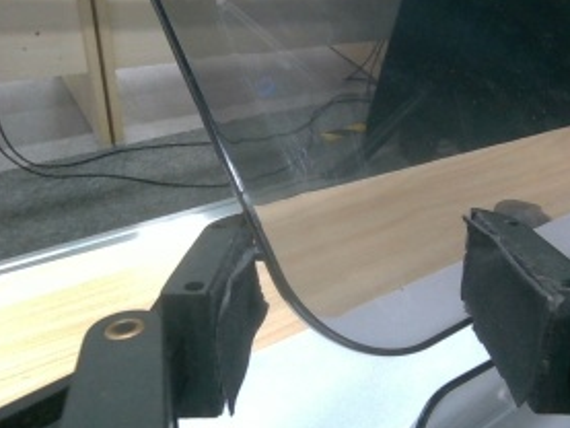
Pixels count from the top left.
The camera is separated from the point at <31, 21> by 1.04 metres.
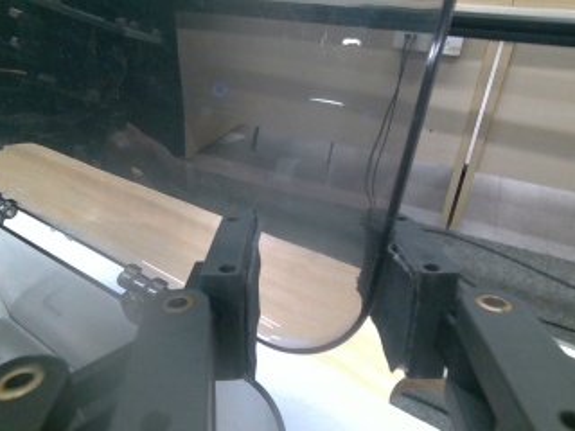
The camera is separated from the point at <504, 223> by 1.42 metres.
